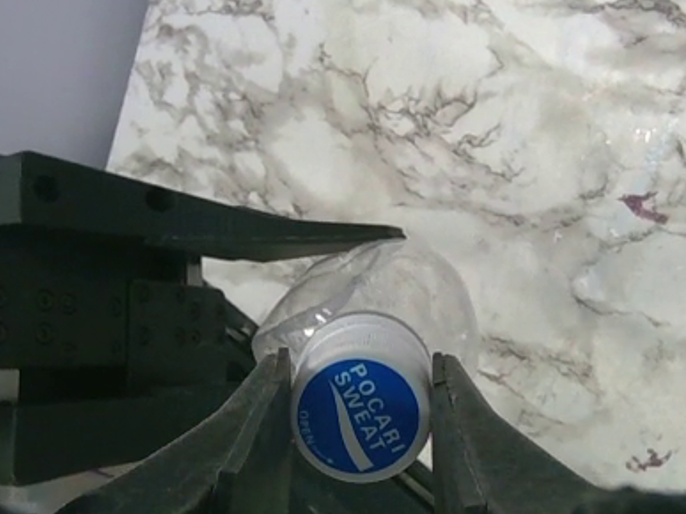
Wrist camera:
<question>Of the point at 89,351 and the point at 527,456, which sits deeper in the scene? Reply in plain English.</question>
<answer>Ranking the point at 89,351 and the point at 527,456 by depth, the farther comes out as the point at 89,351.</answer>
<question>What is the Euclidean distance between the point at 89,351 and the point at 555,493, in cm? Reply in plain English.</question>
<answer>The segment joining the point at 89,351 and the point at 555,493 has a length of 18.0 cm.</answer>
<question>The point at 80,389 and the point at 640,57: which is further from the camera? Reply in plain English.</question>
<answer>Seen from the camera, of the point at 80,389 and the point at 640,57 the further one is the point at 640,57.</answer>
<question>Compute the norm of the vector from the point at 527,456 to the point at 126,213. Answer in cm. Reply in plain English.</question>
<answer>Taking depth into account, the point at 527,456 and the point at 126,213 are 16.1 cm apart.</answer>
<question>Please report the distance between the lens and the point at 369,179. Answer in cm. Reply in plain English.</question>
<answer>The point at 369,179 sits 49.1 cm from the camera.</answer>
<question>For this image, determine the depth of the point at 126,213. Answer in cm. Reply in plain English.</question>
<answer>The point at 126,213 lies at roughly 21.5 cm from the camera.</answer>
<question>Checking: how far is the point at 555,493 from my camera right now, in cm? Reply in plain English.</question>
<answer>Along the camera's viewing axis, the point at 555,493 is 7.3 cm out.</answer>
